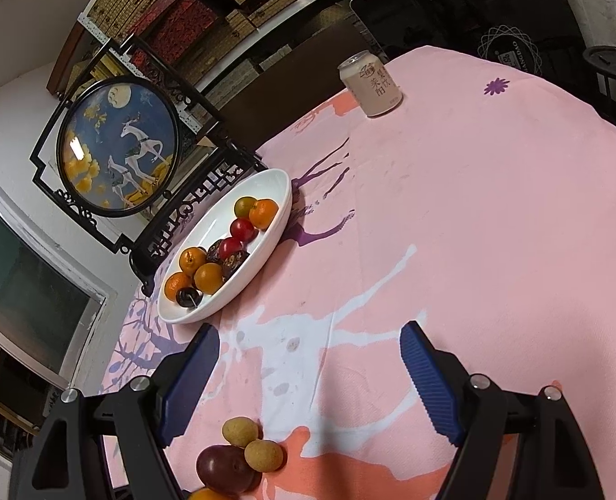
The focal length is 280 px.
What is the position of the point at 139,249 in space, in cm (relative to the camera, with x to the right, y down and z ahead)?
(-39.7, -0.3, 57.3)

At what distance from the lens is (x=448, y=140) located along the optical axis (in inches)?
8.87

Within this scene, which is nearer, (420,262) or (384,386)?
(384,386)

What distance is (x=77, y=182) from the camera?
17.56 inches

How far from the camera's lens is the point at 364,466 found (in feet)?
0.373

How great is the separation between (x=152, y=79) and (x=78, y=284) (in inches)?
49.45

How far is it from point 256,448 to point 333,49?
1196mm

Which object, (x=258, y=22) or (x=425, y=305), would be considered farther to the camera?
(x=258, y=22)

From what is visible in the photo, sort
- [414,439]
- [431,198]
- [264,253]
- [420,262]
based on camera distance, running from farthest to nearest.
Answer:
[264,253], [431,198], [420,262], [414,439]

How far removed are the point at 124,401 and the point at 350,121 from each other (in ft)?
1.454

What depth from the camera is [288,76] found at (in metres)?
1.000

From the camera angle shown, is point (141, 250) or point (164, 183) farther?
point (141, 250)

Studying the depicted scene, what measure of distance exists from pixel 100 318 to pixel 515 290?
1.579 m

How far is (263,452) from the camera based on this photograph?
137 mm

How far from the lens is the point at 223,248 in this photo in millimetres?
323

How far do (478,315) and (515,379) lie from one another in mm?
43

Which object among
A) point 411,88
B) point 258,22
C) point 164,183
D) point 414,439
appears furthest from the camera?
point 258,22

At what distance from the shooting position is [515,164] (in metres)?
0.158

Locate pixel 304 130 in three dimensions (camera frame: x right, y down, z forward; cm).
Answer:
(-0.7, -24.0, 52.7)

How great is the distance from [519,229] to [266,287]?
227 mm

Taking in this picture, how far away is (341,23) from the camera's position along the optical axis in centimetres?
81.3

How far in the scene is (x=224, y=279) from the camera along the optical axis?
29.0 centimetres

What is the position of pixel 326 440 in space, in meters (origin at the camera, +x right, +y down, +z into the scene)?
(0.011, 0.113, 0.138)
